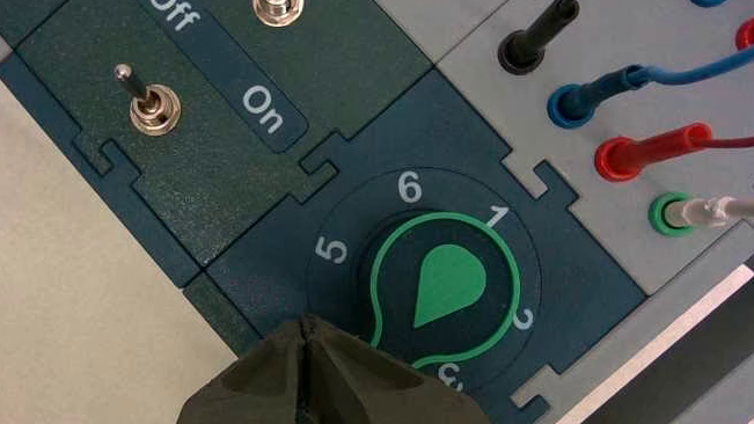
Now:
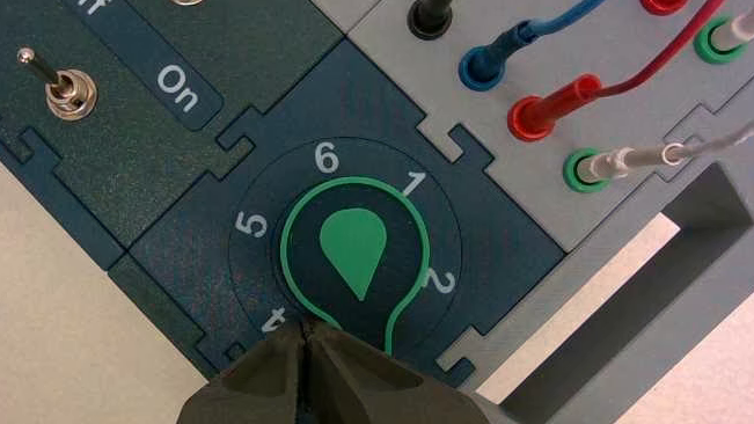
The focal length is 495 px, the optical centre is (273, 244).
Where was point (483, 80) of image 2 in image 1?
[574, 118]
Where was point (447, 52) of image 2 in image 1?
[537, 88]
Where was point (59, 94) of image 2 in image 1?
[145, 109]
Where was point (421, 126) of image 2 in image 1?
[506, 161]
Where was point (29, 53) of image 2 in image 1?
[126, 70]
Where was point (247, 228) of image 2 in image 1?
[326, 254]
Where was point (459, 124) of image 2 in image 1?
[544, 160]
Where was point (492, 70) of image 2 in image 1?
[586, 109]
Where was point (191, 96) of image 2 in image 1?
[276, 118]
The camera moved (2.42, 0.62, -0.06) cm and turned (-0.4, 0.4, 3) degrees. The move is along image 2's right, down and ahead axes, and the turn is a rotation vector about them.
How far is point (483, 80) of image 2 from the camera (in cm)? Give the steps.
Same point in image 1: (574, 118)
Lens distortion: small
Corrected for the turn = (574, 118) rotated by (0.4, -0.4, -3) degrees = (563, 99)
Shift in x = 563 - 483 = 80 px
Pixels from centre = 563 - 273 = 290 px
Depth = (focal length · move right - pixels from centre · move ahead) / shift = (495 · 2.42 - 290 · (-0.06)) / 80 = (1197.9 - (-17.4)) / 80 = 1215.3 / 80 = 15.2 cm
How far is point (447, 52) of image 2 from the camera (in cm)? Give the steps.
Same point in image 1: (537, 88)
Lens distortion: small
Corrected for the turn = (537, 88) rotated by (0.4, -0.4, -3) degrees = (525, 71)
Shift in x = 525 - 447 = 78 px
Pixels from centre = 525 - 273 = 252 px
Depth = (focal length · move right - pixels from centre · move ahead) / shift = (495 · 2.42 - 252 · (-0.06)) / 78 = (1197.9 - (-15.12)) / 78 = 1213.02 / 78 = 15.6 cm
